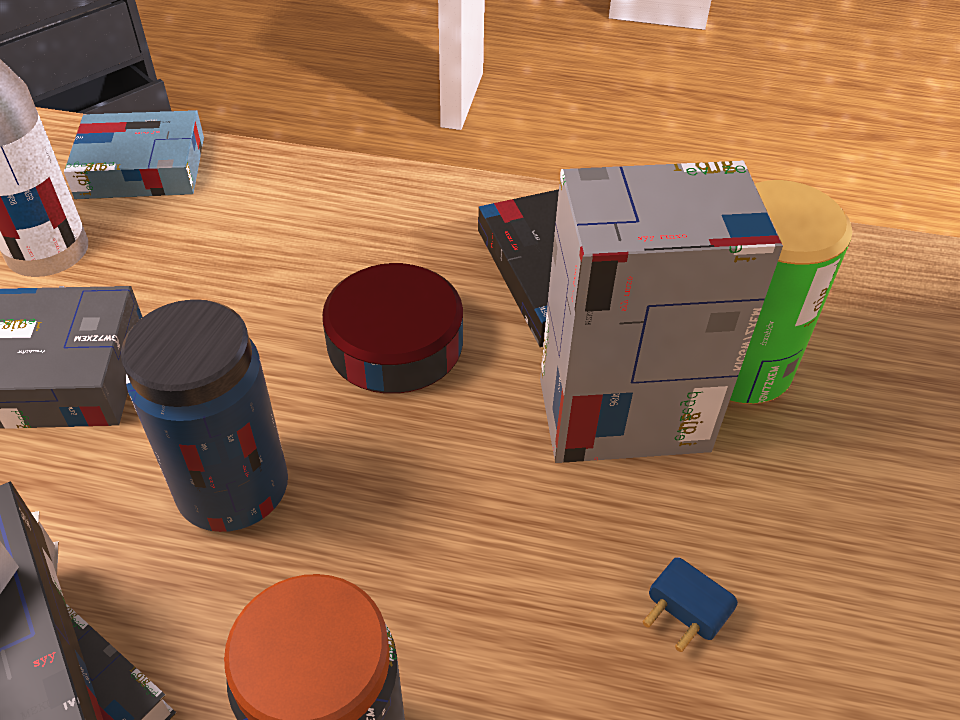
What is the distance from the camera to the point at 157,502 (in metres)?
0.507

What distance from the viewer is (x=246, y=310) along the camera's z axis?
604 mm

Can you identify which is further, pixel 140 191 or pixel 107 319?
pixel 140 191

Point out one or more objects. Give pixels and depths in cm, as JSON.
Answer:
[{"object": "box", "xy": [135, 155], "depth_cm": 66.9}, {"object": "can", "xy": [393, 327], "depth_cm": 54.8}]

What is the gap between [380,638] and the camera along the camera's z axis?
0.334 m

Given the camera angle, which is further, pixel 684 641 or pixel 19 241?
pixel 19 241

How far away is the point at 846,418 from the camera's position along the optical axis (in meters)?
0.553

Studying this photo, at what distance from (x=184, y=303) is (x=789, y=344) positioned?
0.322 metres

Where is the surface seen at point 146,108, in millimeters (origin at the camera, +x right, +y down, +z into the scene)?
(-640, -483, 1783)

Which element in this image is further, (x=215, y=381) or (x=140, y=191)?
(x=140, y=191)

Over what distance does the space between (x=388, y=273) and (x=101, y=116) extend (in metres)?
0.289

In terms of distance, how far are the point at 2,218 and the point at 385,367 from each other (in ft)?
0.875

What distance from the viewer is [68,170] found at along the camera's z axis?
0.656 m

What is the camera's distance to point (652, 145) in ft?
6.856

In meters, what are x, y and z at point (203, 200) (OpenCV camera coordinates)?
(-0.201, -0.116, 0.677)

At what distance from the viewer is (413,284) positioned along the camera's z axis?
572mm

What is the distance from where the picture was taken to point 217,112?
2.148m

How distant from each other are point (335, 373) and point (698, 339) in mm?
227
